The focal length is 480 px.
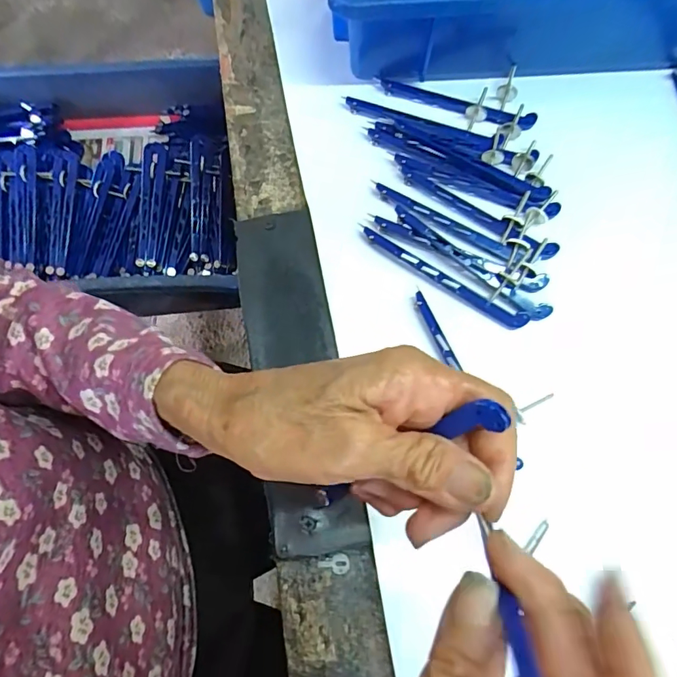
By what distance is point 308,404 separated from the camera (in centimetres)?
15.9

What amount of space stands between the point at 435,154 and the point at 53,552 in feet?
1.101

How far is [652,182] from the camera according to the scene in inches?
13.55

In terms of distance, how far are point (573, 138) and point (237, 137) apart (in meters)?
0.250

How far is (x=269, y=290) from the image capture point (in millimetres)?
321

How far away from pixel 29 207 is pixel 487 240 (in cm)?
43.6

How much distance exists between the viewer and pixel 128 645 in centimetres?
24.1

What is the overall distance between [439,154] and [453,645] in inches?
12.22

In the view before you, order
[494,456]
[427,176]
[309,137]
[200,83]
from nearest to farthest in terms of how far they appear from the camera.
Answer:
[494,456], [427,176], [309,137], [200,83]

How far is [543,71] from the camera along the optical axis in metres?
0.378

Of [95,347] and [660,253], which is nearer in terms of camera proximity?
[95,347]

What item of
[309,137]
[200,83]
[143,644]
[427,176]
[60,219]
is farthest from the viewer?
[200,83]

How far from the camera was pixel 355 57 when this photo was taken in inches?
14.70

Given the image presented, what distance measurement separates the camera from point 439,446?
169mm

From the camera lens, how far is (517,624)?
13.6 centimetres

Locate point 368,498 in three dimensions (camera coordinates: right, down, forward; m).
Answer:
(0.012, 0.065, 0.194)

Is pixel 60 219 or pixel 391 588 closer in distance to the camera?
pixel 391 588

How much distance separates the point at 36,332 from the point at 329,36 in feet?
1.084

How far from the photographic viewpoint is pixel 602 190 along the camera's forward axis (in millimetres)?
338

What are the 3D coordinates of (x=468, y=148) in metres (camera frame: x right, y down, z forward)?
(0.094, -0.137, 0.345)

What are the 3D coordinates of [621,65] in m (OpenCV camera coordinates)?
(0.220, -0.212, 0.372)

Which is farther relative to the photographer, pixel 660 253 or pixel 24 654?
pixel 660 253
